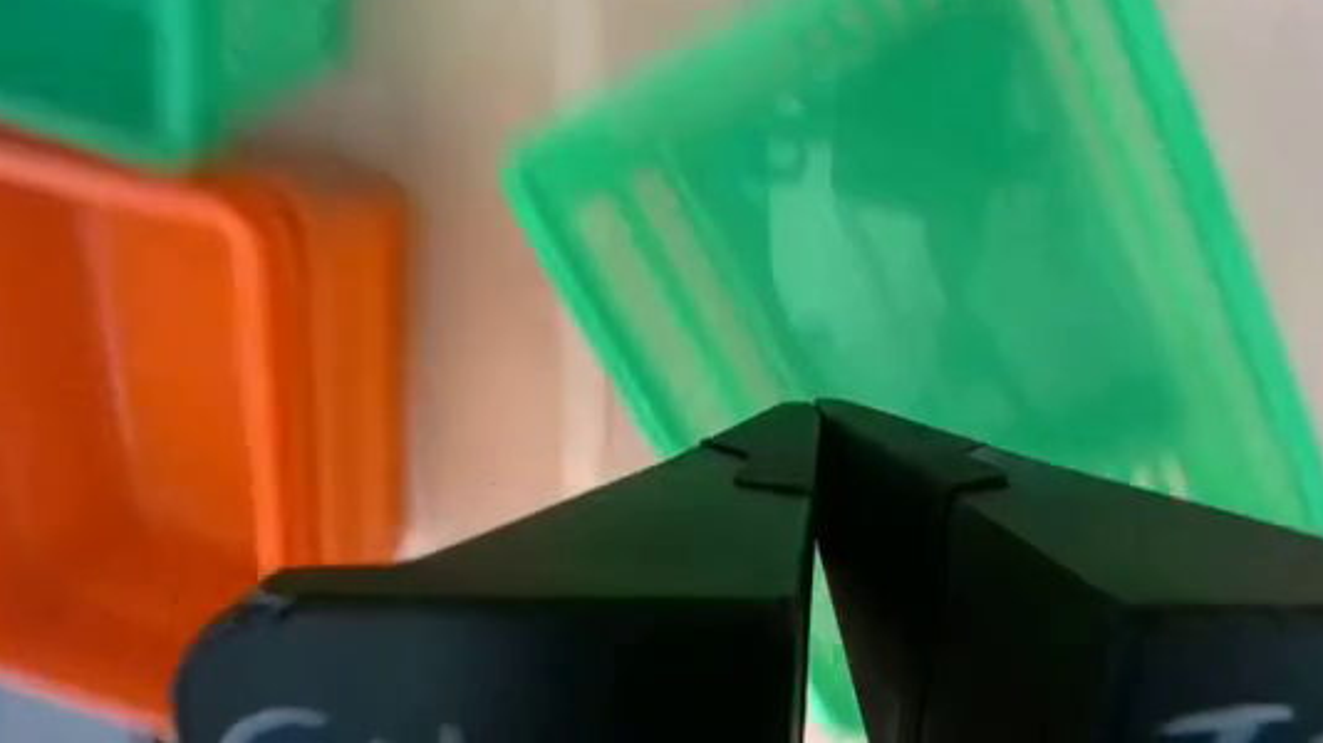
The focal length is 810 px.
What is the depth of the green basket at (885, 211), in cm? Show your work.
Actual span ≈ 16.2 cm
Edges: (632, 405), (1219, 185)
Apparent span = sqrt((1219 - 632)^2 + (405 - 185)^2) = 627 px
Depth = focal length * actual span / apparent span = 810 * 16.2 / 627 = 20.9 cm
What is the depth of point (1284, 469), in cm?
20.8
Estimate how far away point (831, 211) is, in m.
0.214
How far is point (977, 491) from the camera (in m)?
0.062
